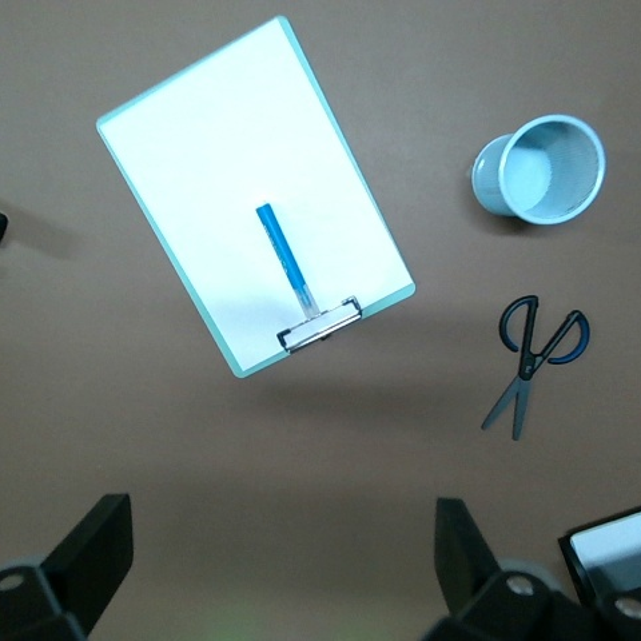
The camera depth at the blue marker at 267,217 is 52.9 cm.
With respect to the gripper tips, the lateral displacement of the blue marker at 267,217 is 4.1 cm left.
In the eye-in-hand camera, the up/down gap between the gripper's aim and the blue marker at 267,217 is 12.5 cm up.
